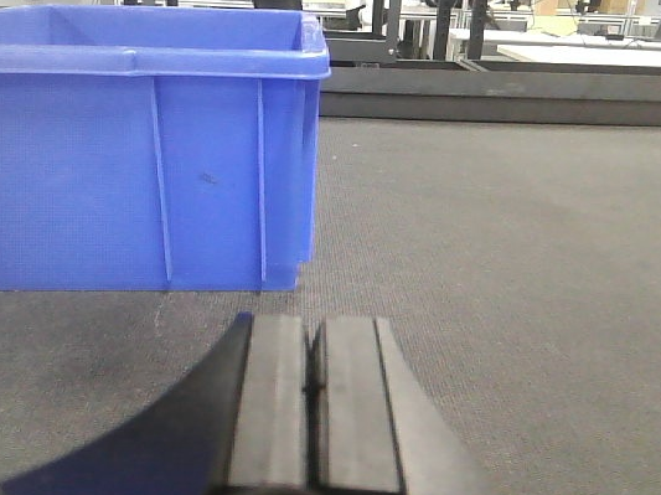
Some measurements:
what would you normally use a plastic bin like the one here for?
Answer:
it's normally used for storing or carrying things.
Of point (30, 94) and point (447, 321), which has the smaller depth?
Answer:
point (30, 94)
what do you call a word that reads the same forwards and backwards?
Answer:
it's called a palindrome.
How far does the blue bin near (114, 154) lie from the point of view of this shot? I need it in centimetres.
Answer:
38.3 centimeters
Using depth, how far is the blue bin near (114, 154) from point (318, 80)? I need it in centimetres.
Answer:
13.8 centimeters
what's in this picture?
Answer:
a robot gripper's fingers point across a dark grey textured surface toward a plastic container, with a cluttered workspace in the background.
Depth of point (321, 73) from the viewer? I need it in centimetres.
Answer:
37.3 centimeters
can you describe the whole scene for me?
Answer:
a plastic container sits on the left side of a dark grey textured surface, and the right side is mostly empty. two grey gripper fingers reach in from the bottom of the view. behind the dark edge of the surface there's a busy area with frames, pale surfaces and other equipment.
